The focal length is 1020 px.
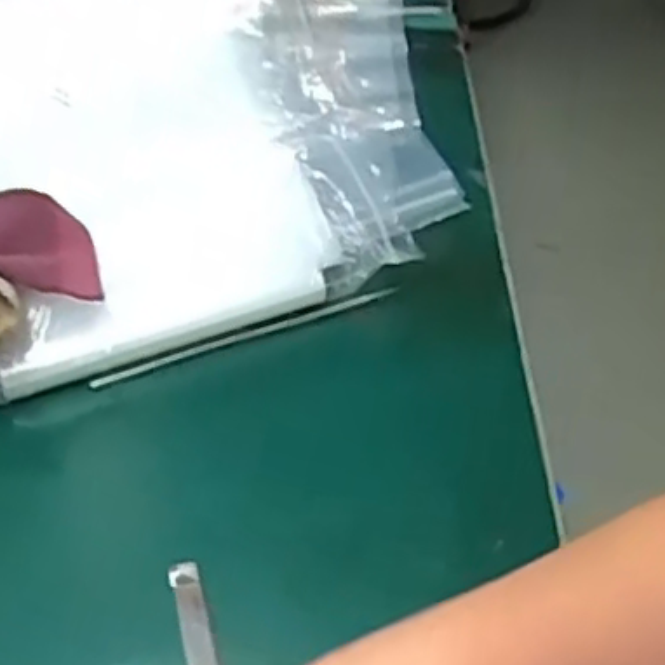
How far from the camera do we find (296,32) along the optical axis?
2.309 ft

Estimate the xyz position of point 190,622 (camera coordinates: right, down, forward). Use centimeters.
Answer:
(-4.9, 10.2, 34.7)

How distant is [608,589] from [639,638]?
17mm

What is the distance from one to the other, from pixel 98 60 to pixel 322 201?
0.732 ft

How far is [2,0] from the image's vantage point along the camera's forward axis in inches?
26.16

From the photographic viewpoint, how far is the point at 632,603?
30.2 cm

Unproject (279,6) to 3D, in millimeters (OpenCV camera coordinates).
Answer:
(-37, -210, 696)

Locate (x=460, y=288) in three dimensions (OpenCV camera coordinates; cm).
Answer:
(5.8, -1.9, 49.8)

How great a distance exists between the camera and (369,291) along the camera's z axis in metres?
0.482

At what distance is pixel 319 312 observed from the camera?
0.477 metres

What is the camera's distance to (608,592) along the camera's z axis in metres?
0.303

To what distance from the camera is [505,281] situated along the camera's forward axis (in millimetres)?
509

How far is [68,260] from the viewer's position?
0.454 metres

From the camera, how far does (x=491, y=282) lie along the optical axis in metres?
0.506
